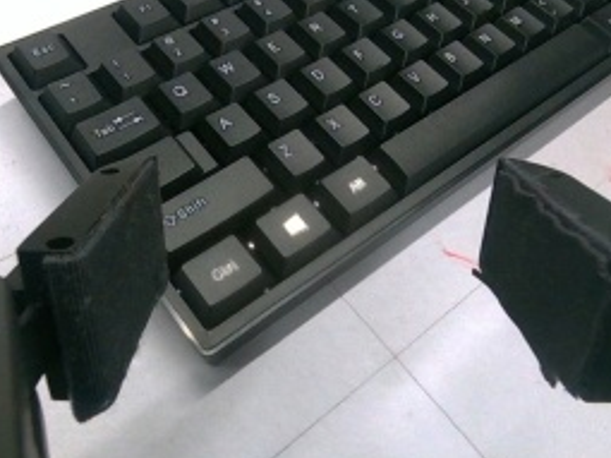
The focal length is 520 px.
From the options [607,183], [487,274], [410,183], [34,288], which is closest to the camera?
[34,288]

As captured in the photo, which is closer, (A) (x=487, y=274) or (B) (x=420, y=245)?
(A) (x=487, y=274)

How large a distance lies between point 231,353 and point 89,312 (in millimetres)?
72

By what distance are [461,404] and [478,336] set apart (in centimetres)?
2.1

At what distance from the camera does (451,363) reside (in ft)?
0.49

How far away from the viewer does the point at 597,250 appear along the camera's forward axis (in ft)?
0.26

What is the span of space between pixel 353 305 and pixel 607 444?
0.08m

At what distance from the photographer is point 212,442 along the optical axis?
129 mm

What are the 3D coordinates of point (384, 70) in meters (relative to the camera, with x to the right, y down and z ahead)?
(0.027, -0.055, 0.182)

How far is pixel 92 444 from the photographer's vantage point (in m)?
0.12

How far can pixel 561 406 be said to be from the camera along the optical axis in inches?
5.72

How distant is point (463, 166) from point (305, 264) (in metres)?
0.06

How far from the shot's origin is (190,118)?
0.530 ft

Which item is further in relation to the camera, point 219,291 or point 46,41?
point 46,41

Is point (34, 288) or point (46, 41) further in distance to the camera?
point (46, 41)

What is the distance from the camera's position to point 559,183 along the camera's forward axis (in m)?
0.10

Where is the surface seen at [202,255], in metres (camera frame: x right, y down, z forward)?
(-0.027, 0.007, 0.137)

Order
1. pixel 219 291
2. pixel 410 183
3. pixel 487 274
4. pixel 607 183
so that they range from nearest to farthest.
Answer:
pixel 487 274 < pixel 219 291 < pixel 410 183 < pixel 607 183

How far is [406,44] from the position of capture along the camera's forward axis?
0.19m

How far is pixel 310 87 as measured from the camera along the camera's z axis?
6.82 inches

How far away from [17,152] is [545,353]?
0.17 m

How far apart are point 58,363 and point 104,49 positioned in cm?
13.0

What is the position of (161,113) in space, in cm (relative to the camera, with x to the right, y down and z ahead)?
(-4.6, -3.6, 16.5)
